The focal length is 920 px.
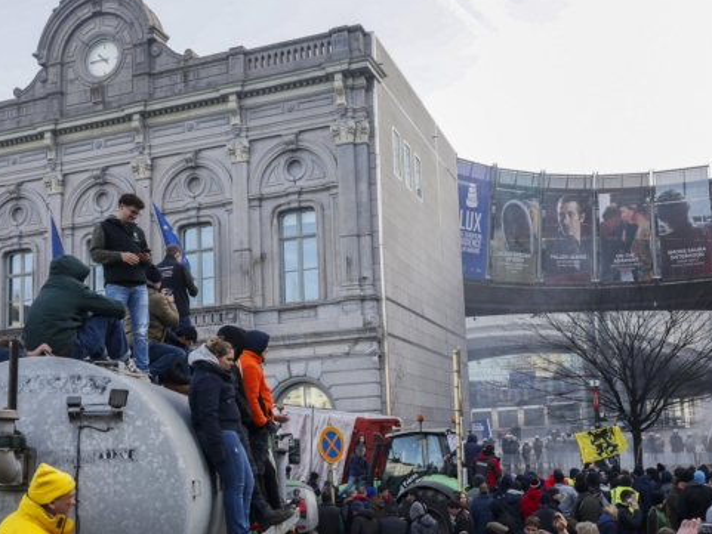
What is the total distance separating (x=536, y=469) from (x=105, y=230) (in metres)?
32.2

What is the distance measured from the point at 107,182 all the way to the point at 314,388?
11.0 m

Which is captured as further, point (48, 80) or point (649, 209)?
point (649, 209)

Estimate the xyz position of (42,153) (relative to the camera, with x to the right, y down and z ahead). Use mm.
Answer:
(-11913, -4327, 34636)

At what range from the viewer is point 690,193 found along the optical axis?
47.8 m

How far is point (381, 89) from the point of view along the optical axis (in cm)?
3094

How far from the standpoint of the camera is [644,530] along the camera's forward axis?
12.7 metres

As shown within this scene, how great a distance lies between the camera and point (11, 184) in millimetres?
34907

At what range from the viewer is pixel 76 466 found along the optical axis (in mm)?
5049

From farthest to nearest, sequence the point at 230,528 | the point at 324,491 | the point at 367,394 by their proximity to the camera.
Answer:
the point at 367,394
the point at 324,491
the point at 230,528

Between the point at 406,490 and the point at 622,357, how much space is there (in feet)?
56.7

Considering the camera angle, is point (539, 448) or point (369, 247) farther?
point (539, 448)

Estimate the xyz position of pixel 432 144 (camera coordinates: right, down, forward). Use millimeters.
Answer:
(3359, -5366, 40188)

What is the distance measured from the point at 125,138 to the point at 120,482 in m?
29.7

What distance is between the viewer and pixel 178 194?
32.3 meters

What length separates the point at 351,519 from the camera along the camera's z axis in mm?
13601

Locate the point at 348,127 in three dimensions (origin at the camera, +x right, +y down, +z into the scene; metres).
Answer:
(-0.24, -4.52, 29.82)

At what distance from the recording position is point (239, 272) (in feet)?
101

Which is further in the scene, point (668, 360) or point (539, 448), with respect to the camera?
point (539, 448)

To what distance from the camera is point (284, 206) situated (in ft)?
101

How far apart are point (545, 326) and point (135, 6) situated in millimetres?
23289

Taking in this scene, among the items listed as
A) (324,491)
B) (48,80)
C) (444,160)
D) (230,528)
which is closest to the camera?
(230,528)

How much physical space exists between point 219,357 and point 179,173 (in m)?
26.8
